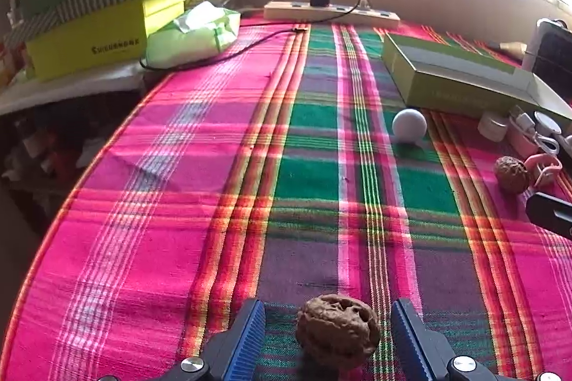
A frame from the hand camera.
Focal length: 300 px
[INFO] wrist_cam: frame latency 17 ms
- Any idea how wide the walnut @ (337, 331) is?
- approximately 3.1 centimeters
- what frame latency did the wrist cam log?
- 17 ms
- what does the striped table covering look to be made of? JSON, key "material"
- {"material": "woven fabric"}
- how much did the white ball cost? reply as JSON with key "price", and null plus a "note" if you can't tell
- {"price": null, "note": "can't tell the price from a photo"}
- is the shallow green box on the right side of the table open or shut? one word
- Open
